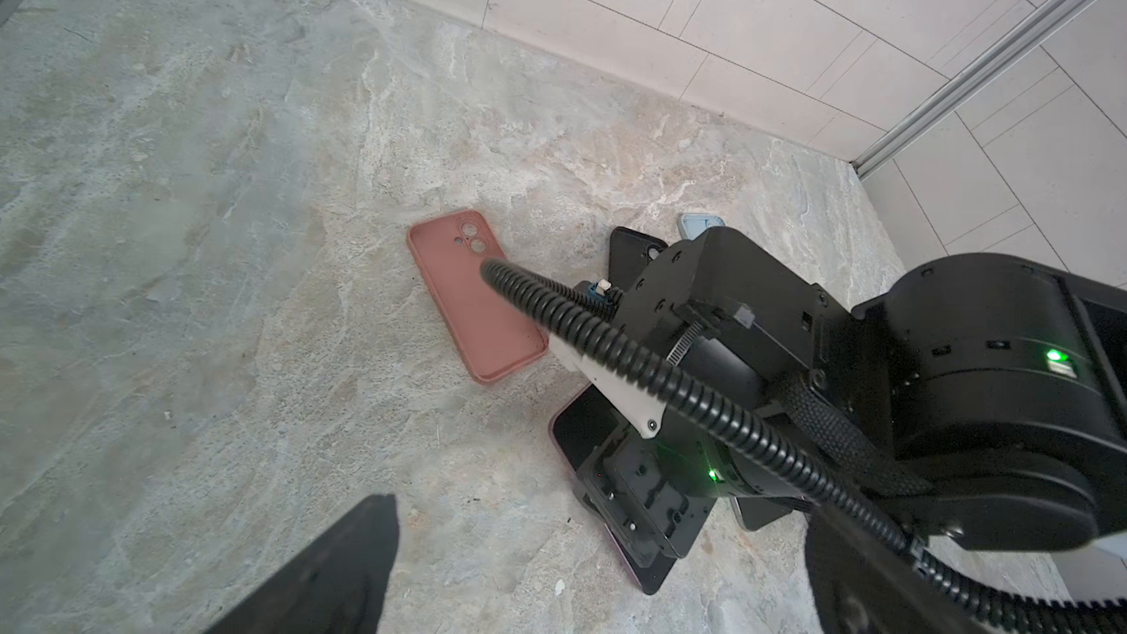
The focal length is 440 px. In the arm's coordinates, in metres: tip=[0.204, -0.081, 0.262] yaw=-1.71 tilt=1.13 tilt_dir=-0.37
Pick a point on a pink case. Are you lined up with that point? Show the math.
Pink case: at (500, 341)
Going straight down, the gripper lands at: (423, 576)
Error right in the image ~ 0.028 m
Error up in the image ~ 0.158 m
Image right, in the arm's axes = (cos(yaw), sin(yaw)) = (cos(-1.71), sin(-1.71)) = (-0.139, -0.990)
Image up, in the arm's axes = (-sin(yaw), cos(yaw)) = (0.990, -0.139)
Move = error right * image right + error up * image up = 0.028 * (-0.139, -0.990) + 0.158 * (0.990, -0.139) = (0.153, -0.050) m
New position = tip + move = (0.204, -0.081) + (0.153, -0.050) = (0.357, -0.131) m
Distance to move = sqrt(0.153**2 + (-0.050)**2) = 0.161 m
Lined up (within 0.02 m)? 0.161 >= 0.02, so no
